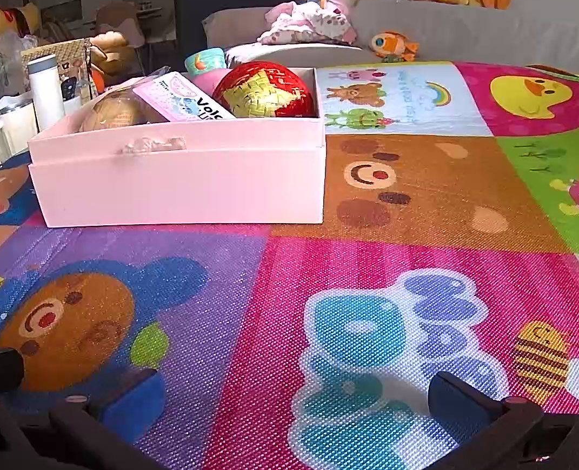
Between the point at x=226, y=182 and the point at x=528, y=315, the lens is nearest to the point at x=528, y=315.
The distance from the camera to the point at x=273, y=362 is 16 cm.
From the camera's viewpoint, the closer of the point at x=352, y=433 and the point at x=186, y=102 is the point at x=352, y=433.
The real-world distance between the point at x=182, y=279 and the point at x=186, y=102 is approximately 13 cm.
